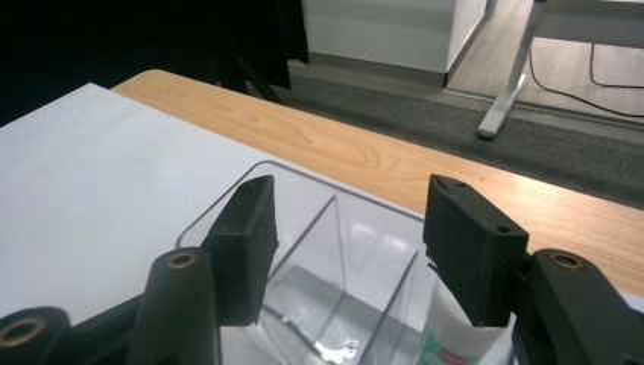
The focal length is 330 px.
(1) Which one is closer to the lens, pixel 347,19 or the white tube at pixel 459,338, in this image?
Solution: the white tube at pixel 459,338
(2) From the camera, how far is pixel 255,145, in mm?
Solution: 379 millimeters
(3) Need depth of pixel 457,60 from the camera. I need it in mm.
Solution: 1646 millimeters
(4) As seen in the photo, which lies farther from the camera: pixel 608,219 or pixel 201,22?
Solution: pixel 201,22
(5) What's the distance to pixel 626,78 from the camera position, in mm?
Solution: 1462 millimeters
